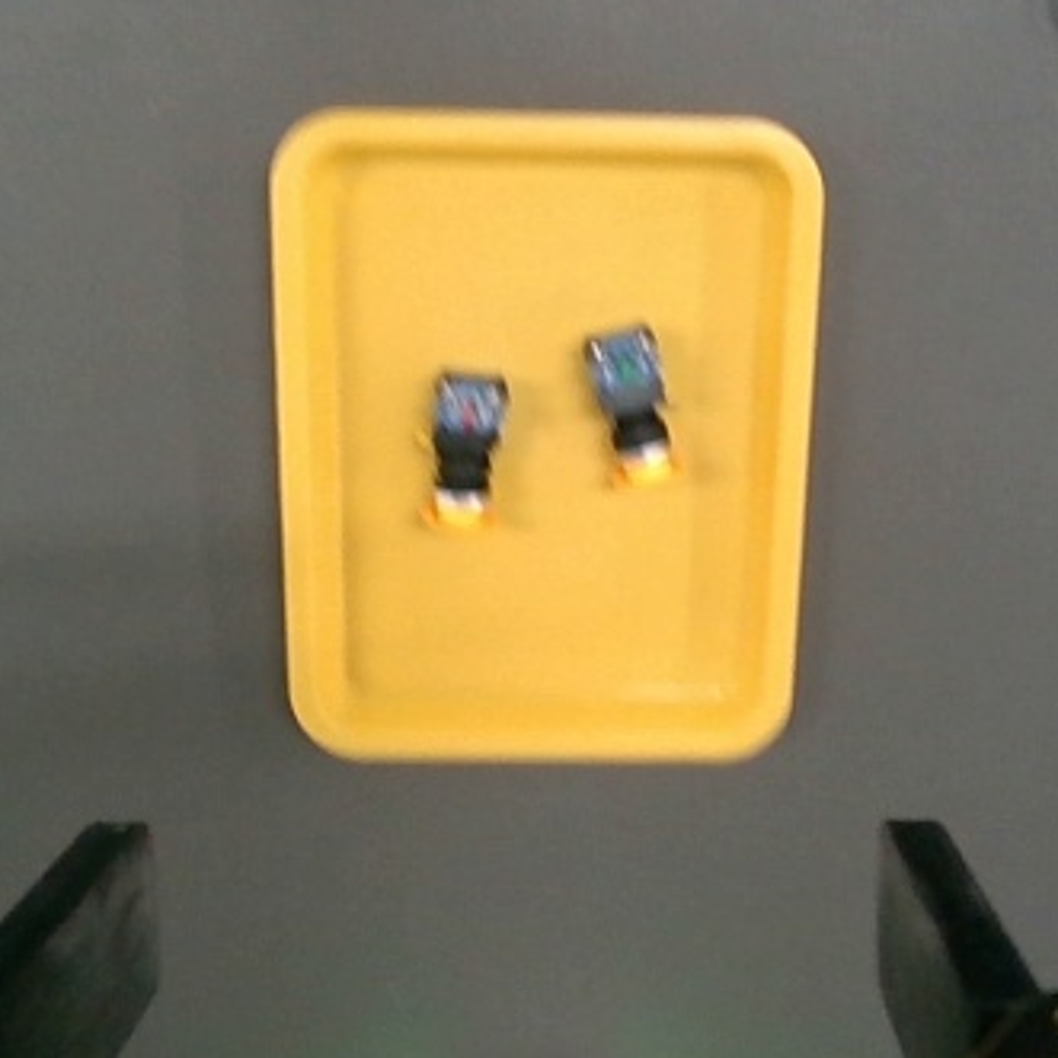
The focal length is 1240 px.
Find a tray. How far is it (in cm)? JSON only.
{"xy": [612, 624], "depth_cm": 67.8}
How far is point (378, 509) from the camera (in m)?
0.66
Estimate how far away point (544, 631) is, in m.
0.68
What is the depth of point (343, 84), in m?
0.61
